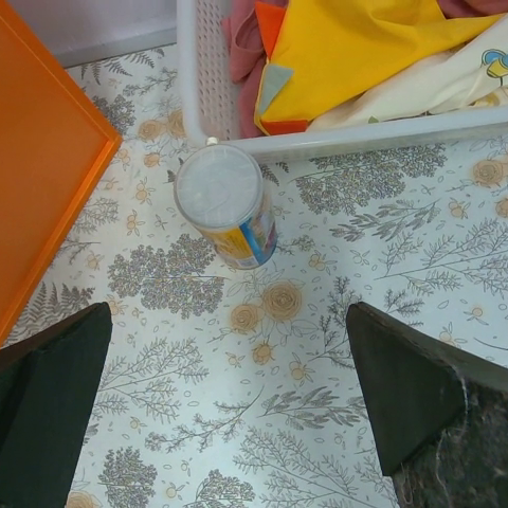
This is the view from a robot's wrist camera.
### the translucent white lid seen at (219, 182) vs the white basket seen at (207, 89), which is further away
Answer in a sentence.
Looking at the translucent white lid seen at (219, 182) and the white basket seen at (207, 89), the one further back is the white basket.

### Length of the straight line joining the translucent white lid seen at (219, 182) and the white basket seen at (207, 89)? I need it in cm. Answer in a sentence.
The distance of the translucent white lid seen at (219, 182) from the white basket seen at (207, 89) is about 14.5 cm.

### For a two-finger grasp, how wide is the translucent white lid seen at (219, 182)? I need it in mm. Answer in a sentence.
The span of the translucent white lid seen at (219, 182) from edge to edge is 64 mm.

